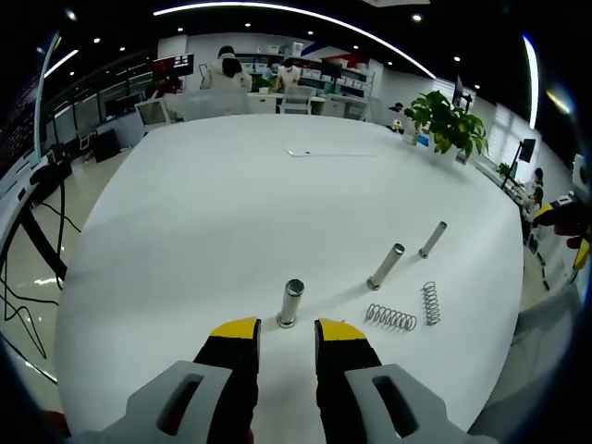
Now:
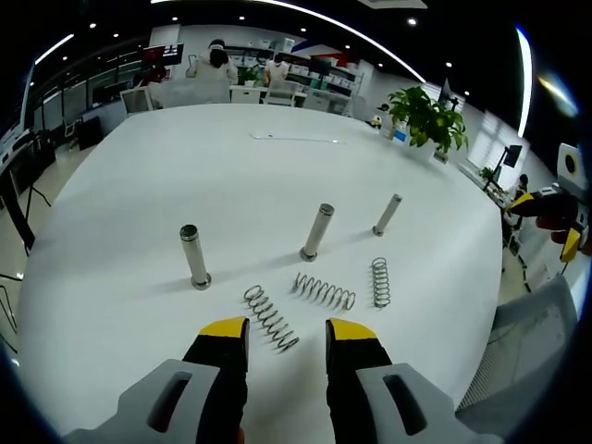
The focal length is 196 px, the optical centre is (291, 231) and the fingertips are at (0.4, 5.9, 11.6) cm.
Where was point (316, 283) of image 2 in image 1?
[385, 311]
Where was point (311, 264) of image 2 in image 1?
[377, 292]
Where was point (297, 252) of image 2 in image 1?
[364, 283]
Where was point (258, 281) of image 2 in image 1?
[336, 315]
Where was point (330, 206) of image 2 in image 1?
[401, 246]
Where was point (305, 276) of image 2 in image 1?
[376, 305]
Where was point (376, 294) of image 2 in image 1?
[428, 314]
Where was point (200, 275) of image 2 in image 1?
[291, 318]
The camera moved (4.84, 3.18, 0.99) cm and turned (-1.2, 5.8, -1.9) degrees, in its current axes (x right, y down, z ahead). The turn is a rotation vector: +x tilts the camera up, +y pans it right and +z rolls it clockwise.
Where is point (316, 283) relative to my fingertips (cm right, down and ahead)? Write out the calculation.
Same point in image 1: (385, 311)
Lens distortion: too large to triangulate
Estimated depth ≈ 15.8 cm
Right of the camera ≈ 2.1 cm
Down from the camera ≈ 4.4 cm
From the fingertips = (right, down, depth) - fingertips = (2.1, 4.4, 15.8) - (0.4, 5.9, 11.6) = (1.7, -1.5, 4.2) cm
Would closing now pinch that exact spot? no
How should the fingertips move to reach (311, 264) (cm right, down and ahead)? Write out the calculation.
Same point in image 1: (377, 292)
Lens distortion: too large to triangulate
Estimated depth ≈ 18.0 cm
Right of the camera = (x - centre x) * depth / focal length = (311 - 291) * 18.0 / 196 = 1.8 cm
Down from the camera = (y - centre y) * depth / focal length = (264 - 231) * 18.0 / 196 = 3.0 cm
From the fingertips = (right, down, depth) - fingertips = (1.8, 3.0, 18.0) - (0.4, 5.9, 11.6) = (1.4, -2.9, 6.4) cm
Would closing now pinch that exact spot? no
